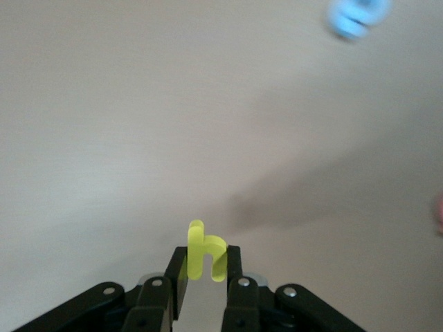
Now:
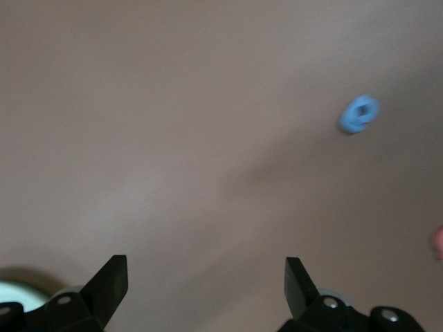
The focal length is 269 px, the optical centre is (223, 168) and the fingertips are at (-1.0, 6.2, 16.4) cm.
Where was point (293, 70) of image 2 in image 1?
out of view
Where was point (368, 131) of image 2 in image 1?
[372, 39]
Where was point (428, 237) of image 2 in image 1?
[430, 203]
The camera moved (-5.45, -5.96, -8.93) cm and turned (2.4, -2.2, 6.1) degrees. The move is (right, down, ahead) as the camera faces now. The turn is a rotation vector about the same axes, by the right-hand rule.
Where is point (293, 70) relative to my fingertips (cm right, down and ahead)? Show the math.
In image 1: out of view, so can't triangulate
Depth by eye ≈ 26.9 cm
Right of the camera = (x - centre x) · depth / focal length = (293 - 223) · 26.9 / 269 = 7.0 cm
Down from the camera = (y - centre y) · depth / focal length = (70 - 168) · 26.9 / 269 = -9.8 cm
From the fingertips = (right, down, depth) - fingertips = (7.0, -9.8, 26.9) - (-1.0, 6.2, 16.4) = (8.0, -16.0, 10.5) cm
Would the fingertips close on that exact spot? no
